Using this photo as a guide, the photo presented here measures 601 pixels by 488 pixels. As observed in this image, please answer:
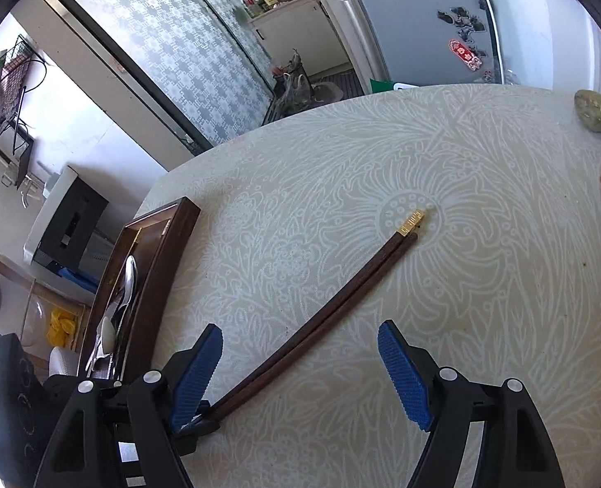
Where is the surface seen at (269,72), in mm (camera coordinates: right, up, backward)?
(-226, 1257, -1534)

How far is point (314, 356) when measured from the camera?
0.139m

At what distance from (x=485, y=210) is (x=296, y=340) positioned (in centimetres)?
15.0

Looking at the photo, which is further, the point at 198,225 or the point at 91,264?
the point at 91,264

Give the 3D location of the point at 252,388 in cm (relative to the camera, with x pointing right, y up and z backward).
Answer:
(-3.1, -9.3, -14.2)

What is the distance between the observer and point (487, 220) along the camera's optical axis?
0.130 meters

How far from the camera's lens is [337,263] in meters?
0.166

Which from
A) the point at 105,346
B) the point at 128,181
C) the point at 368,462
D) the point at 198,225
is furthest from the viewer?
the point at 128,181

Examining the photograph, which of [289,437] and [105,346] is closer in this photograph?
[289,437]

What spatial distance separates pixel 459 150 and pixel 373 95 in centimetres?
14.2

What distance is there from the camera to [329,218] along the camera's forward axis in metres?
0.189

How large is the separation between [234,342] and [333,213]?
4.76 inches

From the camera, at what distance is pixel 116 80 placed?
1.585 feet

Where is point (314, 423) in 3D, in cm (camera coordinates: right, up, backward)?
(0.8, -10.1, -11.6)

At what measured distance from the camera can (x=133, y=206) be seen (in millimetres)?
833

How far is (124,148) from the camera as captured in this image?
0.579 m

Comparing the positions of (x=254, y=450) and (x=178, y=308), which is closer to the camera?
(x=254, y=450)

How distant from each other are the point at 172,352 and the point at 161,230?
16.6cm

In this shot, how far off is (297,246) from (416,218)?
0.290ft

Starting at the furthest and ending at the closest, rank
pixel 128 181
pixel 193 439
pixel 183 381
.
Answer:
pixel 128 181, pixel 193 439, pixel 183 381

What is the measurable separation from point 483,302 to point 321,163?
0.179 metres

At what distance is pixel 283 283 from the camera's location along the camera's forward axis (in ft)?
0.583

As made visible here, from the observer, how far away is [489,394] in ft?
0.193
